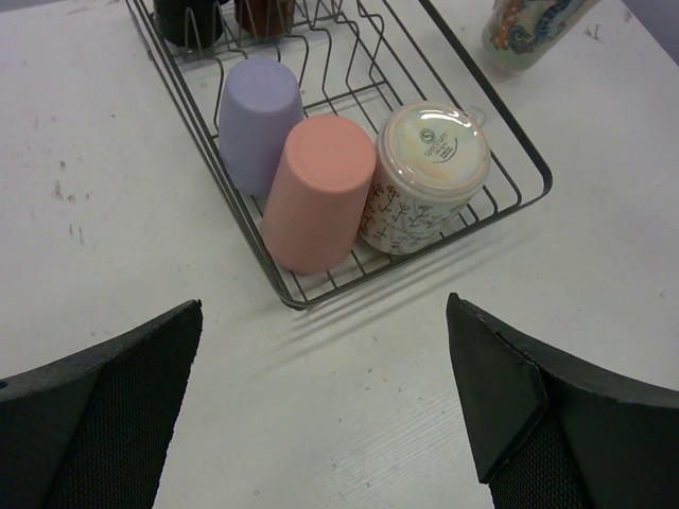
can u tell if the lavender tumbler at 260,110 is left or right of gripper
Left
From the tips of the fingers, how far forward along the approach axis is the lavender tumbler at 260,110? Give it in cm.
About 19.6 centimetres
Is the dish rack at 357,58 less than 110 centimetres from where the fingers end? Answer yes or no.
Yes
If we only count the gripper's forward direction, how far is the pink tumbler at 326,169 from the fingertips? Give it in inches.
About 5.3 inches
